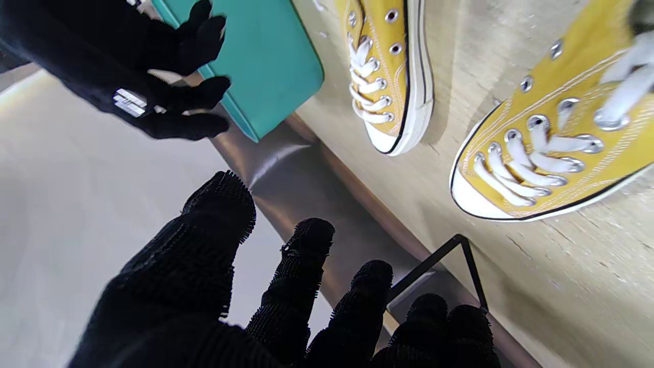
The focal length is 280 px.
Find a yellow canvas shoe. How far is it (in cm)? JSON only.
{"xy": [559, 147], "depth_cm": 14.1}
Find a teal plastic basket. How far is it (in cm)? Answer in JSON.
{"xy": [269, 62], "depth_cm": 38.5}
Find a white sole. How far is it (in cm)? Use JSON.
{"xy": [421, 81], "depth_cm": 24.5}
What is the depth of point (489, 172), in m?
0.20
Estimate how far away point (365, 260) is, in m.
0.57
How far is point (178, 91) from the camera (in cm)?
22.9
